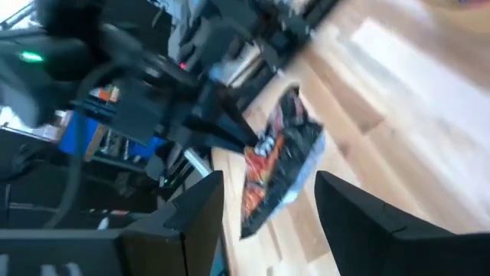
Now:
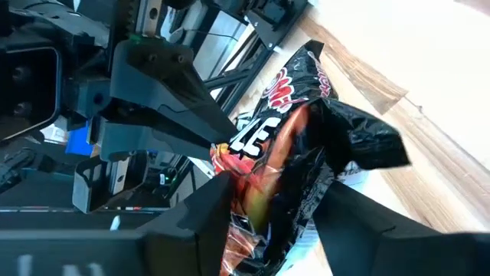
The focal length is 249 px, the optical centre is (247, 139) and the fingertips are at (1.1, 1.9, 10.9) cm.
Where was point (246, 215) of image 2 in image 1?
[261, 180]
